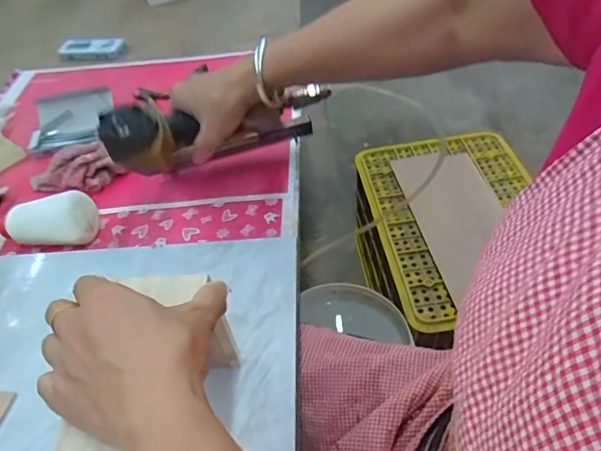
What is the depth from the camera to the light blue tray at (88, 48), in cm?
92.8
